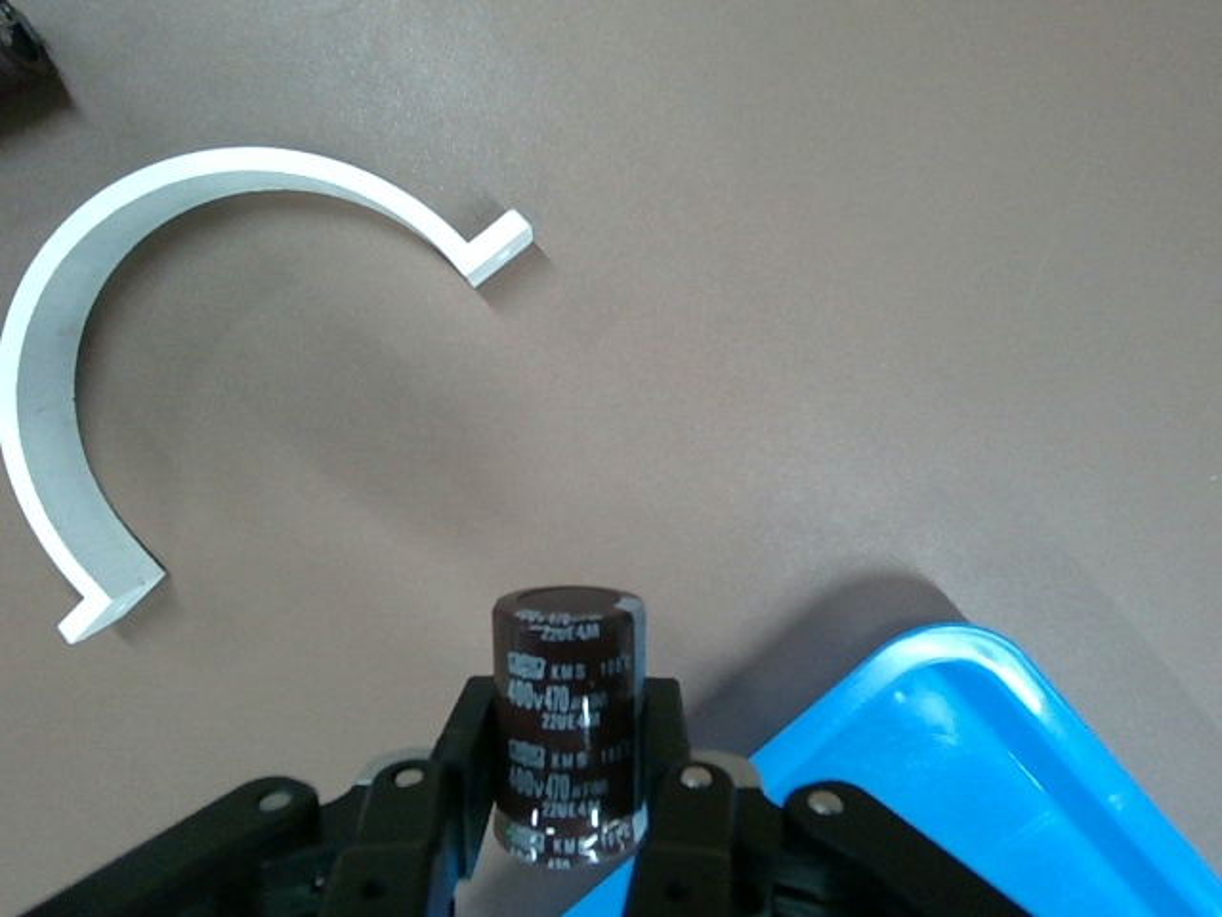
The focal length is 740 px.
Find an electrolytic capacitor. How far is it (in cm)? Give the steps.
Position in the image: (566, 723)
Edges: (500, 728), (641, 727)
Apparent span = √((641 − 500)² + (728 − 727)²) = 141 px
True span ≈ 2.6 cm
Distance = focal length × true span ÷ apparent span = 740 × 2.6 ÷ 141 = 13.6 cm
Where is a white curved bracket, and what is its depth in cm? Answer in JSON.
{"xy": [52, 363], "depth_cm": 23.4}
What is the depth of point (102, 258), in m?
0.230
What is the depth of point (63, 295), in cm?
22.7
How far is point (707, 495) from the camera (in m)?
0.263
